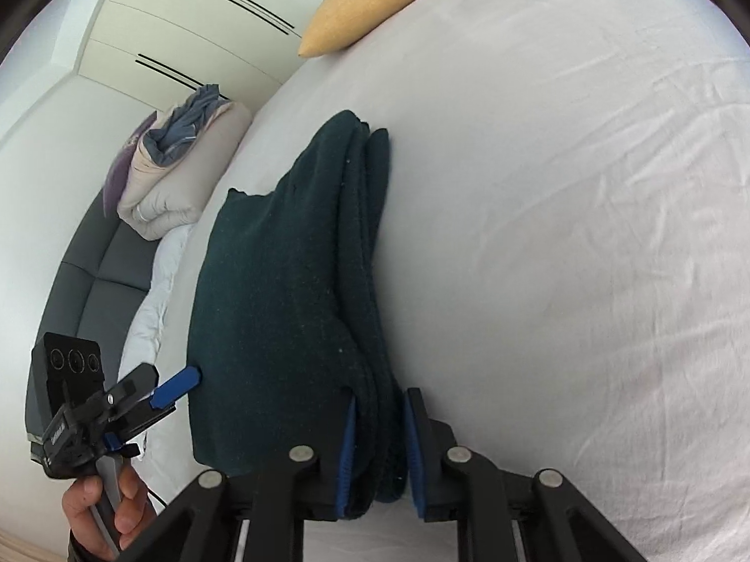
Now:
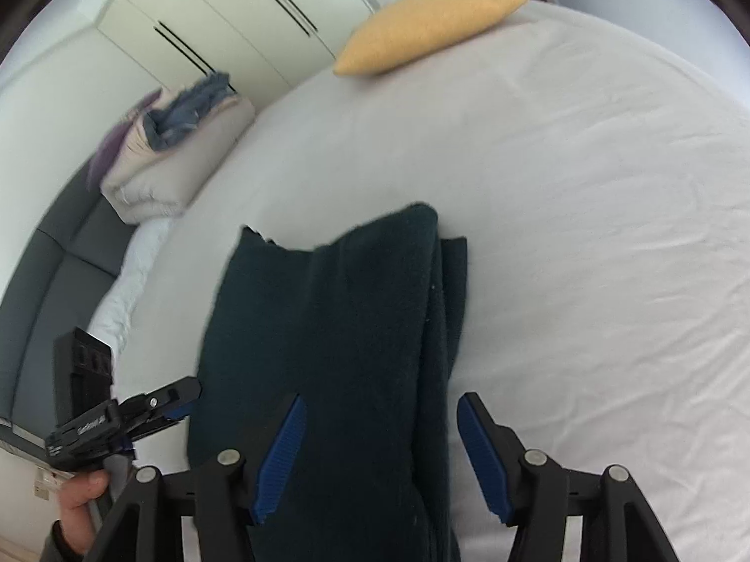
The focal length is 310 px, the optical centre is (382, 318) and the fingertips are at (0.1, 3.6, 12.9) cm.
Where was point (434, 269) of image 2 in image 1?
[351, 148]
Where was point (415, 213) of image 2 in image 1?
[338, 116]
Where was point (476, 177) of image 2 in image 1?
[408, 93]
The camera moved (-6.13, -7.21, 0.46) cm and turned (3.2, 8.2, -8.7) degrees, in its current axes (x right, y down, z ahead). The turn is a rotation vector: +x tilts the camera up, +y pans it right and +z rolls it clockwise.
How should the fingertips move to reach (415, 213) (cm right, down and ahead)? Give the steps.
Same point in image 1: (338, 116)
Lens distortion: significant, but it mostly cancels in the depth
With the camera's turn undone = (338, 116) rotated by (-3.2, -8.2, 8.7) degrees = (324, 128)
Parallax in x = 324 − 415 = -91 px
Pixels from centre = 324 − 382 = -58 px
Depth = (focal length × move right − pixels from centre × move ahead) / parallax = (310 × (-6.13) − (-58) × 0.46) / (-91) = (-1900.3 − (-26.68)) / (-91) = -1873.62 / (-91) = 20.6 cm
Right of the camera ≈ 2.3 cm
Down from the camera ≈ -7.3 cm
Offset = (right, down, depth) − fingertips = (2.3, -7.3, 20.6) − (0.1, 3.6, 12.9) = (2.2, -10.9, 7.7) cm
Between the fingers? no
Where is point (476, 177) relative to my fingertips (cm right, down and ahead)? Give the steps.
Same point in image 1: (408, 93)
Lens distortion: significant, but it mostly cancels in the depth
With the camera's turn undone = (408, 93) rotated by (-3.2, -8.2, 8.7) degrees = (395, 123)
Parallax in x = 395 − 476 = -81 px
Pixels from centre = 395 − 382 = 13 px
Depth = (focal length × move right − pixels from centre × move ahead) / parallax = (310 × (-6.13) − 13 × 0.46) / (-81) = (-1900.3 − 5.98) / (-81) = -1906.28 / (-81) = 23.5 cm
Right of the camera ≈ 8.0 cm
Down from the camera ≈ -11.9 cm
Offset = (right, down, depth) − fingertips = (8.0, -11.9, 23.5) − (0.1, 3.6, 12.9) = (7.9, -15.5, 10.6) cm
Between the fingers? no
